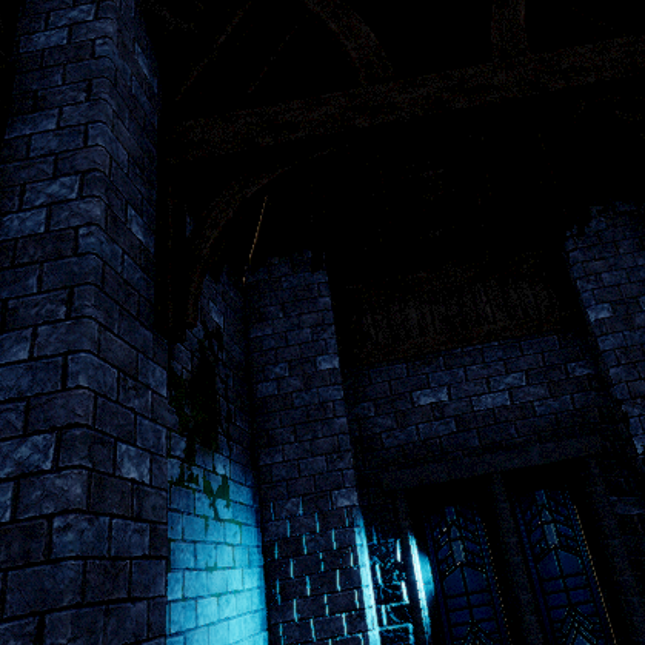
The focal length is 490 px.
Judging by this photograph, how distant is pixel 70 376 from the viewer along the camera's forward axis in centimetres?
247

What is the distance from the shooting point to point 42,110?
3.36 metres

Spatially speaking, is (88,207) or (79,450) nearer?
(79,450)

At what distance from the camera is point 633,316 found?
16.4 ft

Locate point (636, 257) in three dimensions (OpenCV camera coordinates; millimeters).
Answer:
(3612, -733, 5283)

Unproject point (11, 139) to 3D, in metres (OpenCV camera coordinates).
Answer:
(-1.78, -1.04, 3.29)

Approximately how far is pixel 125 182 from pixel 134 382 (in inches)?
50.1

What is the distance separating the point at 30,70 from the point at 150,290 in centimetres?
159

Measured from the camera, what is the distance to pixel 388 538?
480cm

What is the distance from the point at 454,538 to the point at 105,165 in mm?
4528

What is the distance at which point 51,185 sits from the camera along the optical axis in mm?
3058

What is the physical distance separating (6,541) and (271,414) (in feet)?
10.8

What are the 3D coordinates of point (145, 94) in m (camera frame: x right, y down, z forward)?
(-1.23, -1.61, 3.94)

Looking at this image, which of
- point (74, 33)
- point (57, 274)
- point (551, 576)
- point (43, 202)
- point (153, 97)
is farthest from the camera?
point (551, 576)

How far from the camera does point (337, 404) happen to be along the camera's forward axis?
207 inches

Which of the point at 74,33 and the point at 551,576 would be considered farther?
the point at 551,576

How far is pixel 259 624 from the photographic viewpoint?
4.53 meters

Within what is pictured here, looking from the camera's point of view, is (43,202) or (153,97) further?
(153,97)

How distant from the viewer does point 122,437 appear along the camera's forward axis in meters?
2.61

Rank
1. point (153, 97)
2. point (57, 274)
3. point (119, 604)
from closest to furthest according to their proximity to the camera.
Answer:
point (119, 604) → point (57, 274) → point (153, 97)

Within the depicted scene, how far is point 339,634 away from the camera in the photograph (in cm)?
427

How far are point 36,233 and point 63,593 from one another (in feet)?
6.04

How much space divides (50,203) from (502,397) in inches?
171
